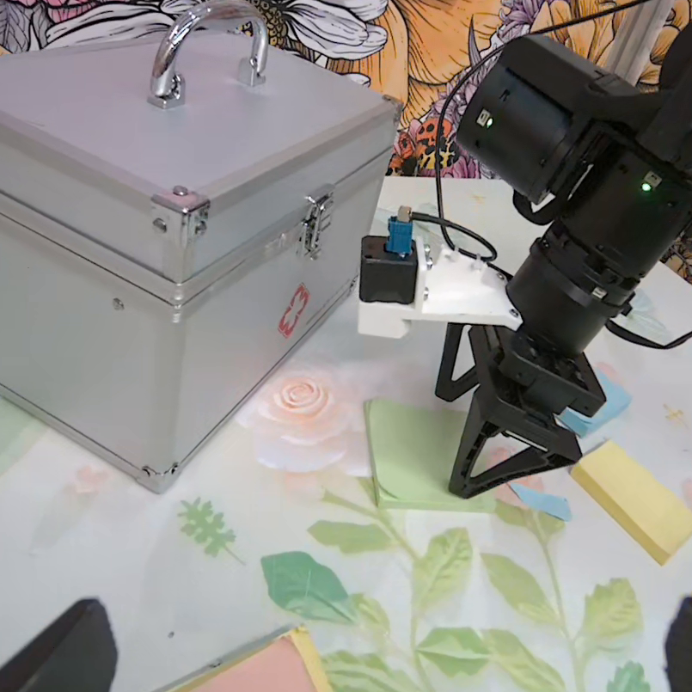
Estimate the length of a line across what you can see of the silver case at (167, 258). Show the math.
Actual size: about 23.2 cm
Endpoints: (139, 41), (192, 453)
Apparent size = sqrt((192 - 139)^2 + (453 - 41)^2) = 415 px
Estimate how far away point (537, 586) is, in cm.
33.1
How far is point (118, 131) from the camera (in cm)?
26.3
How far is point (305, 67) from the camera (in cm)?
42.2
